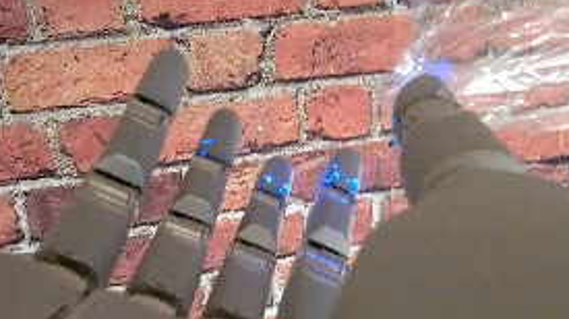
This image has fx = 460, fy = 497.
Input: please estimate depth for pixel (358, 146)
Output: 23.1 inches
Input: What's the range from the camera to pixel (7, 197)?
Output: 20.0 inches
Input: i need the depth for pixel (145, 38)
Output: 20.0 inches
